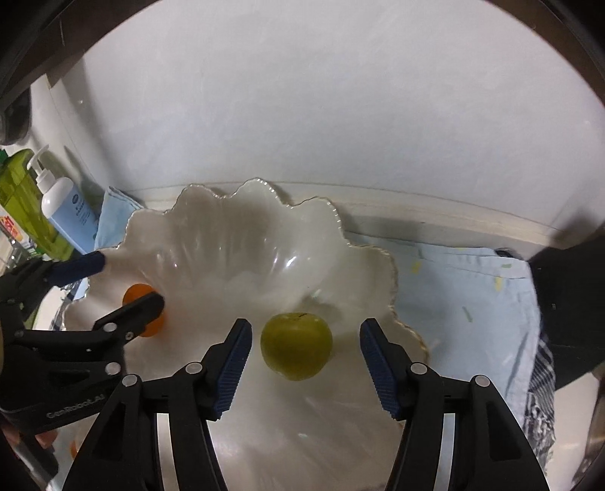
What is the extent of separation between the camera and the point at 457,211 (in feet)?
0.625

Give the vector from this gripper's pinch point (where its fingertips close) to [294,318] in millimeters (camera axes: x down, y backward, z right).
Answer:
(0, -11, -8)

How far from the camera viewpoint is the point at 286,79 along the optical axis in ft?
0.393

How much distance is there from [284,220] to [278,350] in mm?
100

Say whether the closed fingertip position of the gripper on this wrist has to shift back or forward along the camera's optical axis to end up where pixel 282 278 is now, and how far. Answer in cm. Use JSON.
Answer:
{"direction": "forward", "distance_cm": 6.3}

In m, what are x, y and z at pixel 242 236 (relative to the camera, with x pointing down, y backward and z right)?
(-0.020, -0.200, -0.056)

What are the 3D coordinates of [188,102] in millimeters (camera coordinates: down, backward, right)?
(-122, -132, -91)

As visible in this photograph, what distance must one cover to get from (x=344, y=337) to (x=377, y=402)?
52 mm

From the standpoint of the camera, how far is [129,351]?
16.2 centimetres

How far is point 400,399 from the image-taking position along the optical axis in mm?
65

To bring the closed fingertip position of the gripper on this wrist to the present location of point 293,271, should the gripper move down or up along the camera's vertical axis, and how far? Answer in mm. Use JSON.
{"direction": "up", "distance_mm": 27}

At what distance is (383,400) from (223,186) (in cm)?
21.3

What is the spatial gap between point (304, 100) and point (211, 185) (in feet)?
0.406

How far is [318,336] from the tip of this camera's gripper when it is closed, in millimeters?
14

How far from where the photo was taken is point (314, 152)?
0.171 meters

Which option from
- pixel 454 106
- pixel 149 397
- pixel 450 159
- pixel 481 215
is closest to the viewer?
pixel 149 397

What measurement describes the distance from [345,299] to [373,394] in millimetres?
68

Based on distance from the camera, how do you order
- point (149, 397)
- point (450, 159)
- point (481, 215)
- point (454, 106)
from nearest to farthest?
point (149, 397) < point (454, 106) < point (450, 159) < point (481, 215)

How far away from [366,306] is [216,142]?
0.173 meters

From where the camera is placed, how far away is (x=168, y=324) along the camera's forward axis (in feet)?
0.596

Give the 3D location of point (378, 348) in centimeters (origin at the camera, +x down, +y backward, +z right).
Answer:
(3.7, -8.9, 3.0)

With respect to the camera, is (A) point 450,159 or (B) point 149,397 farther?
(A) point 450,159

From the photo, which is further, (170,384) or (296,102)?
(296,102)

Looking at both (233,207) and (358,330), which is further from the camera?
(233,207)

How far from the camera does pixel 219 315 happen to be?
188 millimetres

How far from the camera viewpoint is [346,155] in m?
0.169

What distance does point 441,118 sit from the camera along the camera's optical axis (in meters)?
0.123
